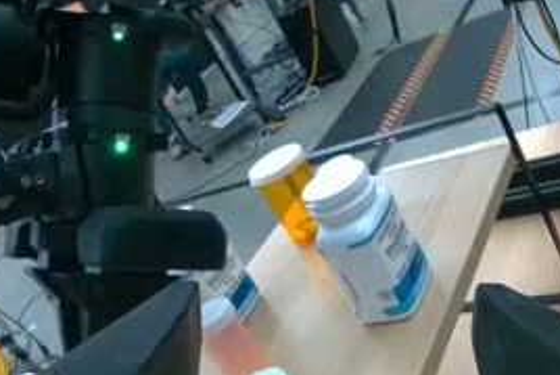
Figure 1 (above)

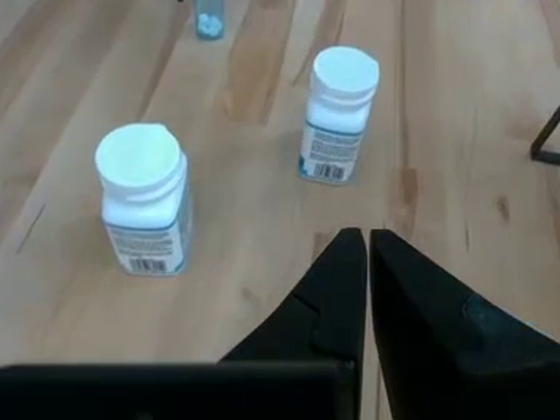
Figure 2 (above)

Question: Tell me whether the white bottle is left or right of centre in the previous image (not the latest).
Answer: right

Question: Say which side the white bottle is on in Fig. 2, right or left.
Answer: left

